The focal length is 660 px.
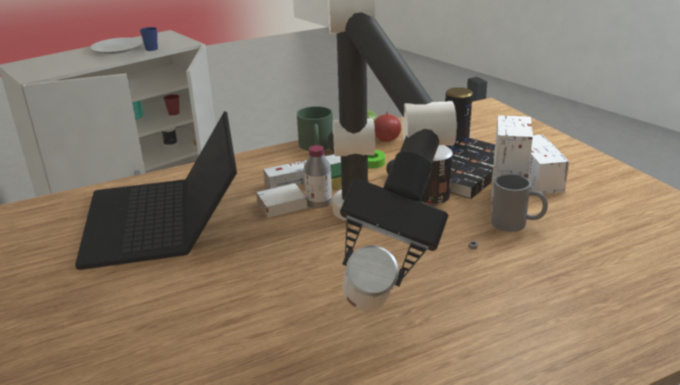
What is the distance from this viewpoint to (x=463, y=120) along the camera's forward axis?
162.8cm

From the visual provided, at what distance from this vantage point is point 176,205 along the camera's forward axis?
1.39m

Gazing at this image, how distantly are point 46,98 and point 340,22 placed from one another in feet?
5.73

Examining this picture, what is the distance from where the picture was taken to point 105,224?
1330 millimetres

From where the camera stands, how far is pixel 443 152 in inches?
53.01

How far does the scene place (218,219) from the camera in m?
1.36

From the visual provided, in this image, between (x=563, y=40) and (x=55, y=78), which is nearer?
(x=55, y=78)

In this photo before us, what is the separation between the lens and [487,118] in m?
1.78

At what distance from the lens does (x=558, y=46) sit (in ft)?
14.18

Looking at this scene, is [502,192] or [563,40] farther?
[563,40]

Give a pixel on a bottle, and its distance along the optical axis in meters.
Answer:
[317,179], 1.351 meters

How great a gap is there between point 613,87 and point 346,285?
12.016ft

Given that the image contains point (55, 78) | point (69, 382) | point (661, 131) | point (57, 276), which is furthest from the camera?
point (661, 131)

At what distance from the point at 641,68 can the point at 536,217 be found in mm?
3105

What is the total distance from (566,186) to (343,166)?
50.4cm

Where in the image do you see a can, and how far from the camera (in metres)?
(370, 277), 0.923 metres

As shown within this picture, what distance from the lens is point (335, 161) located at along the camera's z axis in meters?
1.49

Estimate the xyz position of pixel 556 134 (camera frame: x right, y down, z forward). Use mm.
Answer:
(549, -148, 1678)

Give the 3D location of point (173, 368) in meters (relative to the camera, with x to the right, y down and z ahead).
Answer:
(-0.246, 0.261, 0.978)
